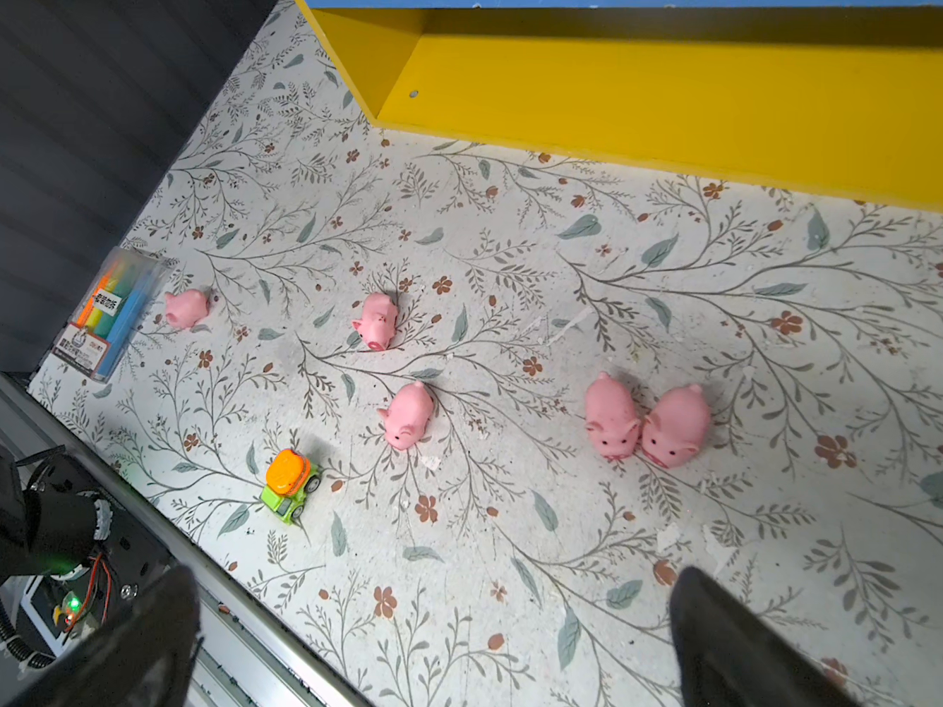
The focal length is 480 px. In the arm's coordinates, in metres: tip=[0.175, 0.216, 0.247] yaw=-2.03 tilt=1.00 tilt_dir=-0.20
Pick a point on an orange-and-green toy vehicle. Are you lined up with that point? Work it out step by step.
Orange-and-green toy vehicle: pixel (292, 477)
Going straight down, the gripper lands at: (571, 585)
Offset right in the picture ~ -0.188 m
Offset up in the picture ~ 0.067 m
Picture right, in the arm's axes = (cos(yaw), sin(yaw)) = (cos(-2.03), sin(-2.03)) = (-0.443, -0.896)
Picture up, in the arm's axes = (-sin(yaw), cos(yaw)) = (0.896, -0.443)
Move = offset right * picture right + offset up * picture up = -0.188 * (-0.443, -0.896) + 0.067 * (0.896, -0.443) = (0.143, 0.139) m
Target = tip + move = (0.175, 0.216) + (0.143, 0.139) = (0.318, 0.355) m
Distance to move = sqrt(0.143**2 + 0.139**2) = 0.199 m
Lined up (within 0.02 m)? 0.199 >= 0.02, so no
